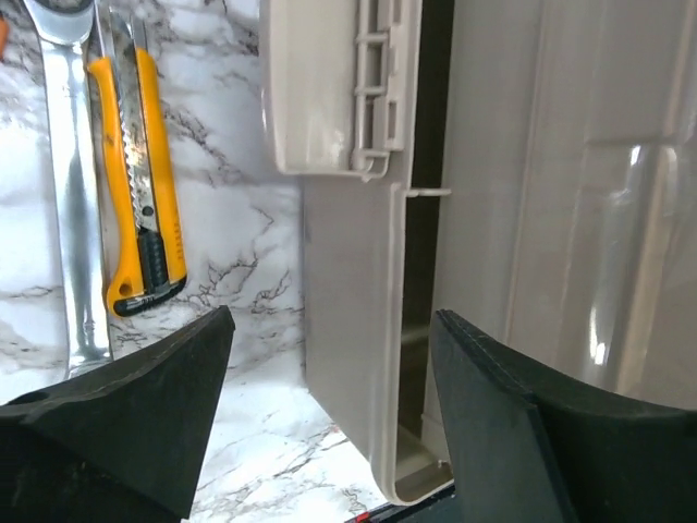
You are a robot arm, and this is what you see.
Prompt: The handle at (63,60) sits on which side of the fingers, left or right?
A: left B: right
Response: A

Prompt: does the tool need to go right to center on the yellow utility knife at (150,272)
A: Yes B: No
Response: B

Prompt: How far ahead of the fingertips, in the direction they point, is the handle at (63,60)?
A: 11.1 cm B: 8.0 cm C: 5.7 cm
Response: A

